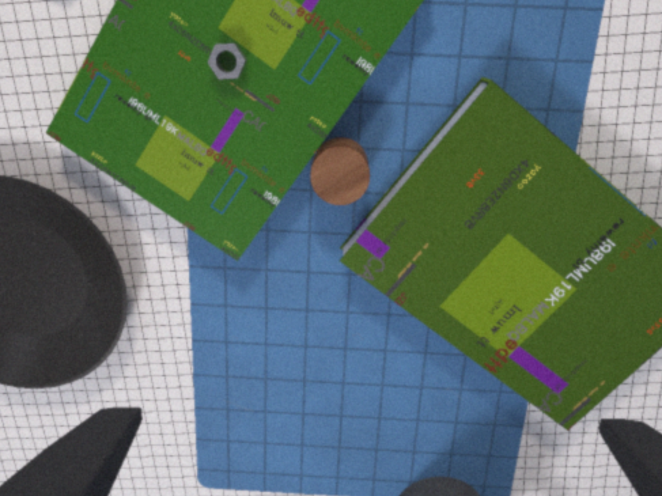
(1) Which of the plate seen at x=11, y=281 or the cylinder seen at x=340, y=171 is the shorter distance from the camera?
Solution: The cylinder.
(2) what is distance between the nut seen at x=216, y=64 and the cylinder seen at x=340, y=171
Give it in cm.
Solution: Approx. 9.6 centimeters.
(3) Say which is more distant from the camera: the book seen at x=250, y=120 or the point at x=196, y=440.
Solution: The point at x=196, y=440.
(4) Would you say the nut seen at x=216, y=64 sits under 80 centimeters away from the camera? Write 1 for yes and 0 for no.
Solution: 1
